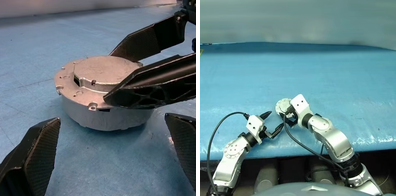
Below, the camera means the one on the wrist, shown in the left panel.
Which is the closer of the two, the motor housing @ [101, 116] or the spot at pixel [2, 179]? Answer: The spot at pixel [2, 179] is nearer the lens.
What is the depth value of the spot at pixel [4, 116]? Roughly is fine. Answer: The depth is 15 cm.
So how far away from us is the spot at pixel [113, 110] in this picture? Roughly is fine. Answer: Depth: 12 cm.
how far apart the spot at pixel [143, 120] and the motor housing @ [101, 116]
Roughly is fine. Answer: That's roughly 4 cm.
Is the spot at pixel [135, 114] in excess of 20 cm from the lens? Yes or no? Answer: No.
